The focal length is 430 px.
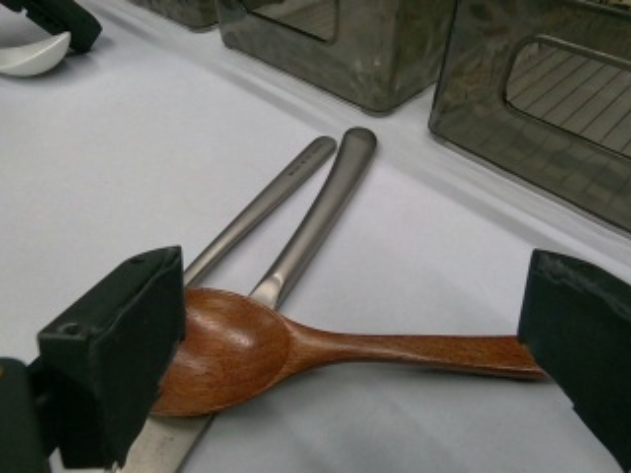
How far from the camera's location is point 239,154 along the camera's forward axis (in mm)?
219

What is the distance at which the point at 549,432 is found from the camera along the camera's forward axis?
12.5cm

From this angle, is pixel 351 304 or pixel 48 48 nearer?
pixel 351 304

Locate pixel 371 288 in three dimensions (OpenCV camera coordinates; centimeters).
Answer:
(2.1, 2.0, 16.1)

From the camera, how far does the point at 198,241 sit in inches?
7.07

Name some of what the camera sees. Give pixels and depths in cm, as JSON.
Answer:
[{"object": "wooden spoon", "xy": [286, 349], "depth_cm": 12.9}]

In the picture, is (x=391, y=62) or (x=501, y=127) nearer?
(x=501, y=127)

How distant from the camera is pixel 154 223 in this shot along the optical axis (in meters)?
0.19

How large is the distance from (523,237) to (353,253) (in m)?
0.07

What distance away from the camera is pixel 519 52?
16.8cm

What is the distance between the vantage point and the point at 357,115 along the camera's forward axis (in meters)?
0.24

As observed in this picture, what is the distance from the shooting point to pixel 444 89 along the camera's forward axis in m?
0.20

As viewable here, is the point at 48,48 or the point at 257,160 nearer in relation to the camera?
the point at 257,160

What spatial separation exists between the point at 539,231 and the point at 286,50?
175mm

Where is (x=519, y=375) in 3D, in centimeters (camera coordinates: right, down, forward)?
(6.4, 4.4, 13.4)

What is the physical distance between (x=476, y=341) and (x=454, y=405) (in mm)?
21

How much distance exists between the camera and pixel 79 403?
0.06 meters

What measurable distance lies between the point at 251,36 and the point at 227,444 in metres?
0.24
